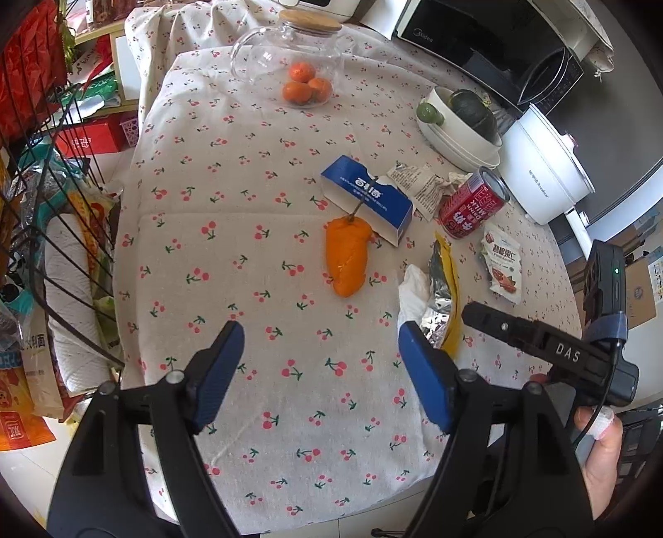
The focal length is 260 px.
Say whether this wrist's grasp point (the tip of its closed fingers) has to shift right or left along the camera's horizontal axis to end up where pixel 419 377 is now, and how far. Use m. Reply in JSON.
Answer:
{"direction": "right", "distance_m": 0.039}

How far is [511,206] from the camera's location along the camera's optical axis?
1.265ft

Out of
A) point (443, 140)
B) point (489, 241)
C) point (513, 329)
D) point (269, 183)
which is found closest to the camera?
point (513, 329)

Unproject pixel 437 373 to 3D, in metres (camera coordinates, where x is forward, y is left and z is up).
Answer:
(0.075, -0.040, -0.039)

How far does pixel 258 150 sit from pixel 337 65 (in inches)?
8.86

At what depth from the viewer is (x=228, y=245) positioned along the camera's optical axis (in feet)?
0.651

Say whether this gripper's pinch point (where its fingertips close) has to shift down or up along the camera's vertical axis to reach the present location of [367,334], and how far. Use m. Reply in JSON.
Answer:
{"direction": "down", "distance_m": 0.027}

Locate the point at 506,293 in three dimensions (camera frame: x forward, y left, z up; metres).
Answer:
(0.253, -0.232, -0.042)

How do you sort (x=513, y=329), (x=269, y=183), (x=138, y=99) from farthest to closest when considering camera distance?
(x=138, y=99) > (x=269, y=183) > (x=513, y=329)

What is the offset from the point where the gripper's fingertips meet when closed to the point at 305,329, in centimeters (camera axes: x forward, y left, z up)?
(6.0, 1.1, -1.8)

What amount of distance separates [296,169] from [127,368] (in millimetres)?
246

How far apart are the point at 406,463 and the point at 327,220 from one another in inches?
9.37

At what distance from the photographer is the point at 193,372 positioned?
7.3 cm

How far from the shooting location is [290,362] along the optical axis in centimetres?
17.7

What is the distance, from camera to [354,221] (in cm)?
21.5

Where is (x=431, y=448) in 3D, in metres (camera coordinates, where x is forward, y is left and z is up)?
(0.170, -0.103, -0.174)

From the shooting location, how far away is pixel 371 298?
0.718 ft

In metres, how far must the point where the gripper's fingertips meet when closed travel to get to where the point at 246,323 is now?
0.074

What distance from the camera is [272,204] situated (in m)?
0.226

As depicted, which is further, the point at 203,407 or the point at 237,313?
the point at 237,313

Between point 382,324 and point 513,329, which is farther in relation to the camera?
point 382,324

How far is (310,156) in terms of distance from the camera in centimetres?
26.6

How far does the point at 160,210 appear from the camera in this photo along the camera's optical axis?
19.0 cm

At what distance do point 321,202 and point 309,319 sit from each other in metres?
0.113

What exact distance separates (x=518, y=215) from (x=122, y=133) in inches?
39.10

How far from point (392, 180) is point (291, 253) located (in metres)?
0.148

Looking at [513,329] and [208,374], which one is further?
[513,329]
